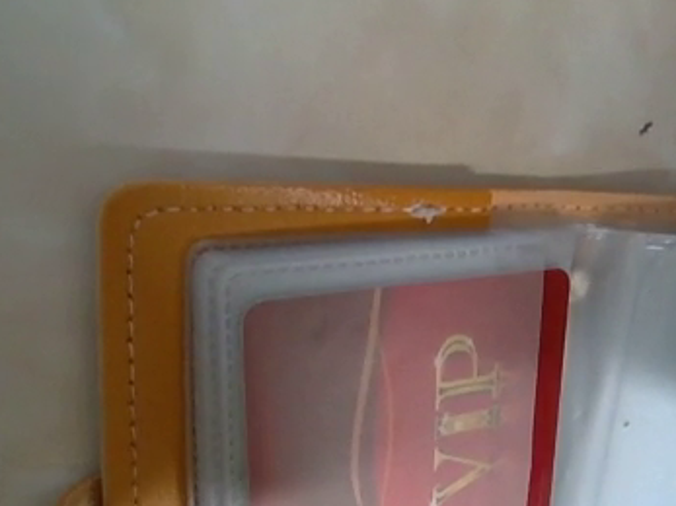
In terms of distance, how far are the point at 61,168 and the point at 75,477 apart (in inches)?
1.66

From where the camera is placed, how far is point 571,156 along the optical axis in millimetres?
129

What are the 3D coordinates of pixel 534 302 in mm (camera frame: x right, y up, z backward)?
(31, -8, -119)

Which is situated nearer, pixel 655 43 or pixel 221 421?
pixel 221 421

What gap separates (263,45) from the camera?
103 millimetres

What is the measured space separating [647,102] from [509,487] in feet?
0.23

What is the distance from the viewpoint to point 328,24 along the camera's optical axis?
0.349ft

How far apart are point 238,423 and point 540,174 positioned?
2.51 inches

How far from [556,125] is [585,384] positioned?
44 millimetres

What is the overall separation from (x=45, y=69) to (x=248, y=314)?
0.04 meters

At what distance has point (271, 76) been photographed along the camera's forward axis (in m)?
0.10

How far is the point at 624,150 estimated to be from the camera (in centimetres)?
13.4

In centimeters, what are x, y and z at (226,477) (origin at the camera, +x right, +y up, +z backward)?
(-1.5, -3.1, -10.5)

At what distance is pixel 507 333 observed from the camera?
118 mm

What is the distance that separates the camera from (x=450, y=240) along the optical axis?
11.2 centimetres

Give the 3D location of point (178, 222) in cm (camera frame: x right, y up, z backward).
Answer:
(-2.0, 0.4, -9.9)

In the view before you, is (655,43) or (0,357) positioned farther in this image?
(655,43)

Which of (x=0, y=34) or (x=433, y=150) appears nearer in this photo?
(x=0, y=34)

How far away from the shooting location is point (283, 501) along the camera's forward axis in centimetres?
10.8

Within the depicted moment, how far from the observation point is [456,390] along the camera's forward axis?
11.6 centimetres

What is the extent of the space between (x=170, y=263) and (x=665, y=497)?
10.8 cm
